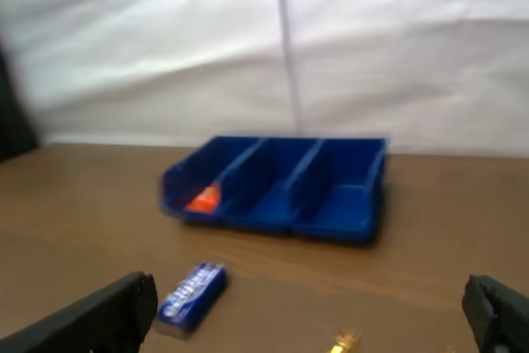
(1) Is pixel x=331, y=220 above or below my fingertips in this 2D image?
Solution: Above
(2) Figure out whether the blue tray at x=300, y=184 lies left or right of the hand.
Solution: Left
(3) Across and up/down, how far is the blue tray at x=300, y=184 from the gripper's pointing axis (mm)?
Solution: 22 millimeters to the left, 137 millimeters down
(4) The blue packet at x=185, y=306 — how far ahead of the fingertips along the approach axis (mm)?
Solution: About 146 millimeters
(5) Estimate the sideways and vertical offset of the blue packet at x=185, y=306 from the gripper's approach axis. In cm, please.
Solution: 12.7 centimeters to the left, 19.3 centimeters down
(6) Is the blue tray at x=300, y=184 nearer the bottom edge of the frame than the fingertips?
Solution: No
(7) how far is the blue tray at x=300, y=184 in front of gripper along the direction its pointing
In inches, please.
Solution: About 11.4 inches
